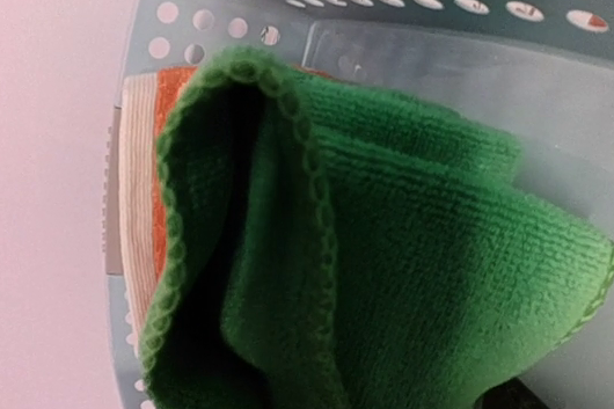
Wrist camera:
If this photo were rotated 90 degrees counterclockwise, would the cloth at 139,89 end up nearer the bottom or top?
bottom

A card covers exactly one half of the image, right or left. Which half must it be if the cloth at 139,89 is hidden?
left

